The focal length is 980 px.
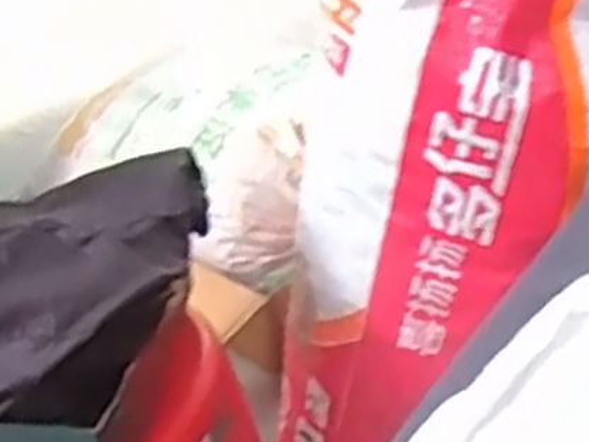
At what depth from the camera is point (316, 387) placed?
106.3 centimetres

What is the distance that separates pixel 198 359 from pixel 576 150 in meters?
0.403

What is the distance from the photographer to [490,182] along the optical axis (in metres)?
0.878

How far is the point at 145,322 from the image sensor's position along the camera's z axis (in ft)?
2.706

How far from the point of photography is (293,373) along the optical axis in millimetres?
1122

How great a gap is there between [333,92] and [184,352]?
0.936 ft

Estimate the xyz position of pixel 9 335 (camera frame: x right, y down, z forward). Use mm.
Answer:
(-224, 89, 776)

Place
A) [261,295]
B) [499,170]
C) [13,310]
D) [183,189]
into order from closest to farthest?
[13,310]
[499,170]
[183,189]
[261,295]

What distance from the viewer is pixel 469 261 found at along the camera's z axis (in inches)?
36.21

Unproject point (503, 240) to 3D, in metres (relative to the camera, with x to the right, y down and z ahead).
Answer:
(0.187, 0.016, 0.902)

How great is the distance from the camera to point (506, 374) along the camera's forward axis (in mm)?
407

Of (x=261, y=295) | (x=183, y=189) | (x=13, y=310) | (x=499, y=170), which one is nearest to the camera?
(x=13, y=310)

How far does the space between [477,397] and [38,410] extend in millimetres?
456

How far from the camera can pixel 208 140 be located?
1.298 m

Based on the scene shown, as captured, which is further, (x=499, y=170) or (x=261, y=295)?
(x=261, y=295)

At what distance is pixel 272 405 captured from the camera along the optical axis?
50.22 inches

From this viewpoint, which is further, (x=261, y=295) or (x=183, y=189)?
(x=261, y=295)

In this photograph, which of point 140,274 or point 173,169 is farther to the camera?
point 173,169

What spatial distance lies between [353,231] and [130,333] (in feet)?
0.836

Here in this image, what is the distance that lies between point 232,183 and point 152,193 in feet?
1.379

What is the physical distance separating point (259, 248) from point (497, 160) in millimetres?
502

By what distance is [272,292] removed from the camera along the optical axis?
1.349 metres

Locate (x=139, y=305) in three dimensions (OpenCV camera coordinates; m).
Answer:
(-0.128, 0.069, 0.819)
